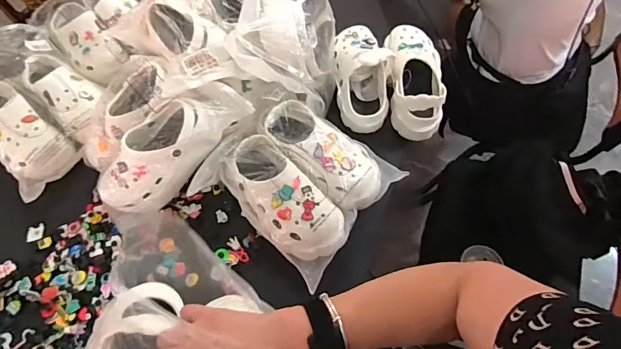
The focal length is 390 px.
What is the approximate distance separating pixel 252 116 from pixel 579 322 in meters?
0.638

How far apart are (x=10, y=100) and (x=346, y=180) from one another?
68.5cm

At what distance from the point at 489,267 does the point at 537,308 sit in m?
0.099

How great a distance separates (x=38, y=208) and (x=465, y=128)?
3.837 feet

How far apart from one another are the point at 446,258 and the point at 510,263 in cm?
15.3

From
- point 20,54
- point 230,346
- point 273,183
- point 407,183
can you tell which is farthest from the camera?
point 407,183

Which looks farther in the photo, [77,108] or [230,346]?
[77,108]

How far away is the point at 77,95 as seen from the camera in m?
0.791

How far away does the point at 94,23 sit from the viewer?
0.873 metres

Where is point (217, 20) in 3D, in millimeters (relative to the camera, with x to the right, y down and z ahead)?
(-174, -290, 735)

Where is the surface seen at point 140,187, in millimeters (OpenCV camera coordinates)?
(-299, 23, 690)

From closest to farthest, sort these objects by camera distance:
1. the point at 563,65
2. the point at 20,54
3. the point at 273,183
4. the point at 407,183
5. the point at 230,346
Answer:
the point at 230,346, the point at 273,183, the point at 20,54, the point at 563,65, the point at 407,183

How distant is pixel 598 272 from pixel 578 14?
87.6cm

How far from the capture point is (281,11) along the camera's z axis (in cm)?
72.3

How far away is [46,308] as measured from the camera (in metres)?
0.673

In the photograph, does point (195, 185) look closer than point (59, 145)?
Yes

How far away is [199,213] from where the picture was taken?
0.748 m

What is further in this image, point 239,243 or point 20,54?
point 20,54

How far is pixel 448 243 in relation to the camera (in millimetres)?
1067

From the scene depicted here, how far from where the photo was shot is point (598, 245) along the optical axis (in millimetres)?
909

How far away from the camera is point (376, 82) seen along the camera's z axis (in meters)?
0.797

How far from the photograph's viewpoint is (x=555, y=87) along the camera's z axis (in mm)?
1073

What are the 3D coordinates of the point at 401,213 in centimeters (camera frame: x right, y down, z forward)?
(39.0, 16.7, 168.1)
